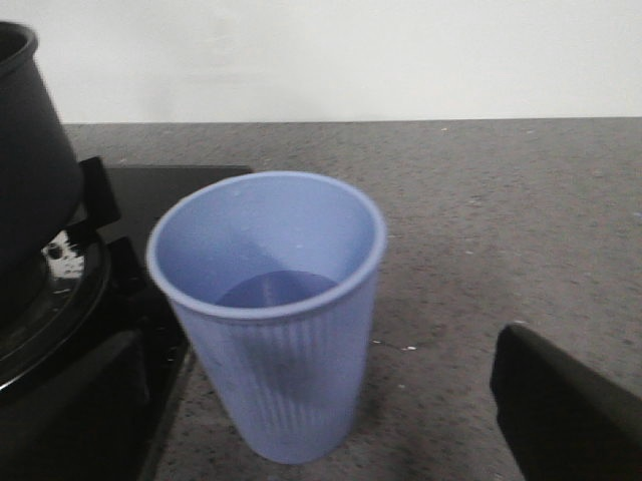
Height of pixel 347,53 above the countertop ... 6.1 cm
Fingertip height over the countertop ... 11.2 cm
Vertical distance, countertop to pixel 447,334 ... 0.0 cm
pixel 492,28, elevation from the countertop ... 7.9 cm
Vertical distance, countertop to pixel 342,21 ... 9.0 cm
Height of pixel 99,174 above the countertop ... 5.2 cm
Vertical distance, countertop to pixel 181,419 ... 0.0 cm
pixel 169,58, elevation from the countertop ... 6.1 cm
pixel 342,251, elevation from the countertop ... 7.9 cm
